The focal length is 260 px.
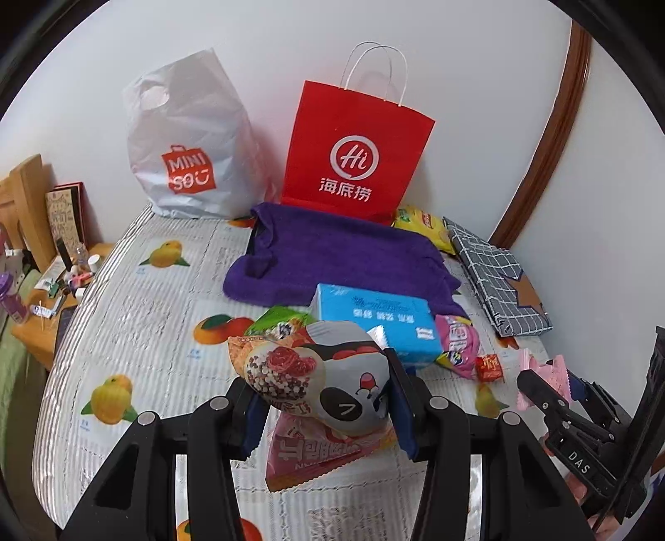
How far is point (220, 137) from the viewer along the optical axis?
1.005 feet

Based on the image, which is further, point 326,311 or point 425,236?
point 425,236

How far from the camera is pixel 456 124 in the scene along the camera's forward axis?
448 millimetres

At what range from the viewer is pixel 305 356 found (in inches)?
3.42

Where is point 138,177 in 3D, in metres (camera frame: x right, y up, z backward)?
(-0.346, 0.204, -0.336)

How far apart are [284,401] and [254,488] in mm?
181

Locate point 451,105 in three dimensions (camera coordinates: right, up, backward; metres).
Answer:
(0.279, 0.414, -0.415)

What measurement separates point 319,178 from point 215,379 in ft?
1.187

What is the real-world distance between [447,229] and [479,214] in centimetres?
18.0

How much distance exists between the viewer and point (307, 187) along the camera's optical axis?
438 millimetres

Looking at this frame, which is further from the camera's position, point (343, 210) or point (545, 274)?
point (545, 274)

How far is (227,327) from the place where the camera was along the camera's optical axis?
294 millimetres

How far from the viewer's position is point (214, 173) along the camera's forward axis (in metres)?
0.354

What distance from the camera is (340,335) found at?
0.102 metres

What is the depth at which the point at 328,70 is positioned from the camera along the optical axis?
361mm

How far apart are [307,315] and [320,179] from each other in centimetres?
27.8

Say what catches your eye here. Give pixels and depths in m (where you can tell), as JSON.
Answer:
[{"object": "puffy panda-print snack bag", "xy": [333, 383], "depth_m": 0.082}, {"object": "green bag", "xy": [278, 325], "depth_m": 0.262}, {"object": "pink packet", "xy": [316, 452], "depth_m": 0.100}, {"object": "fruit-print table", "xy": [137, 316], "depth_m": 0.261}, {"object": "cluttered wooden stand", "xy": [45, 286]}]

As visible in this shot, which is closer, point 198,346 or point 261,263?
point 198,346
